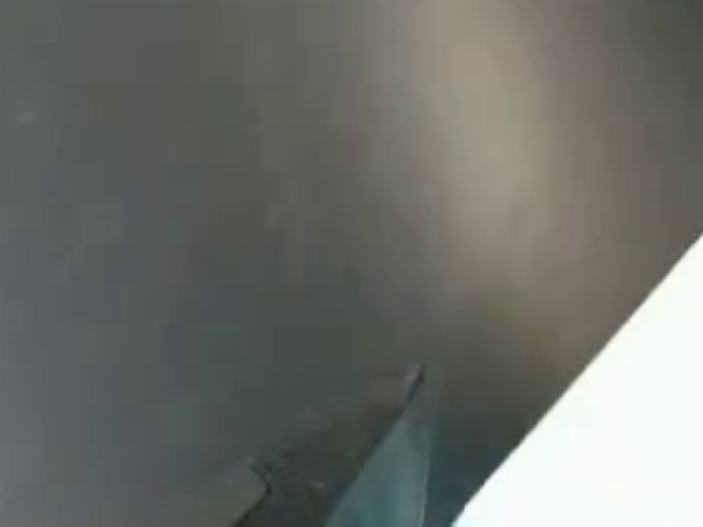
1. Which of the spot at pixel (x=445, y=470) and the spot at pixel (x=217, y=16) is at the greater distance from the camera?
The spot at pixel (x=217, y=16)
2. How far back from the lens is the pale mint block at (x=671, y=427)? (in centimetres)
Approx. 11.6cm
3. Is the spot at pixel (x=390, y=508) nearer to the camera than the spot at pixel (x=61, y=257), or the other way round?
The spot at pixel (x=390, y=508)
